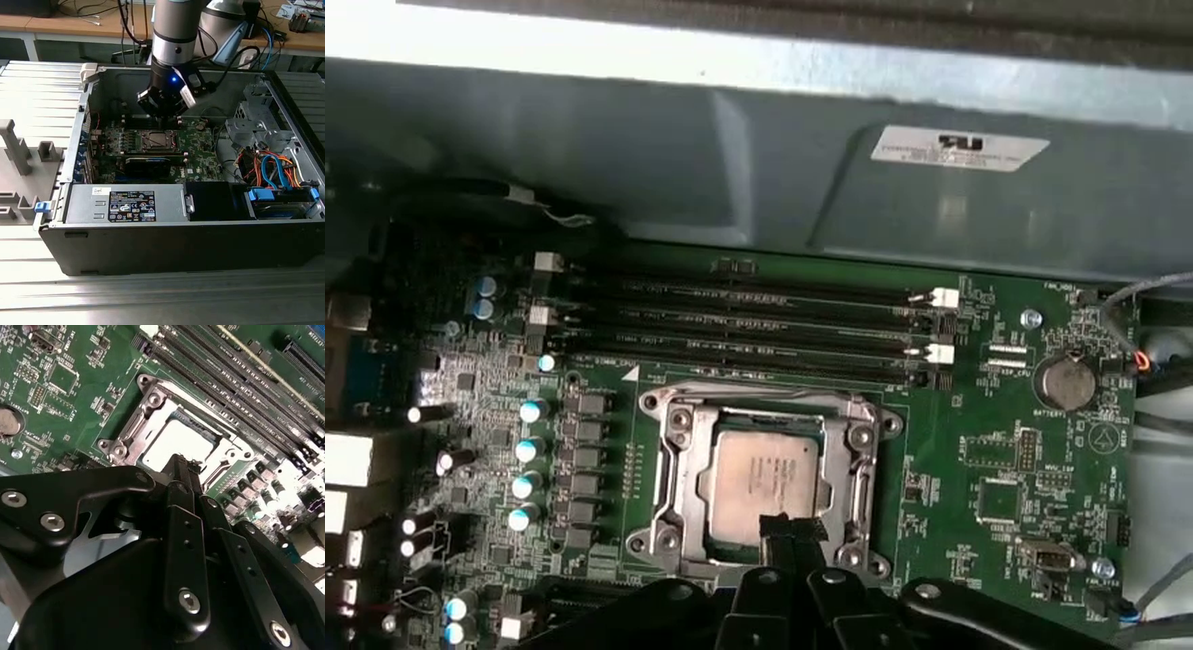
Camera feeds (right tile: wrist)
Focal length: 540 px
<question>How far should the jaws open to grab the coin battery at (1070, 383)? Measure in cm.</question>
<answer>2.3 cm</answer>
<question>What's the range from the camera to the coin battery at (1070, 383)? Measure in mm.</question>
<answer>204 mm</answer>
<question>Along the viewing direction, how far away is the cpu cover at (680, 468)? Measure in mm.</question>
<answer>205 mm</answer>
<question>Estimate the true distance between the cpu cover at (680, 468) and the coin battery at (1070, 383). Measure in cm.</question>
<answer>15.3 cm</answer>
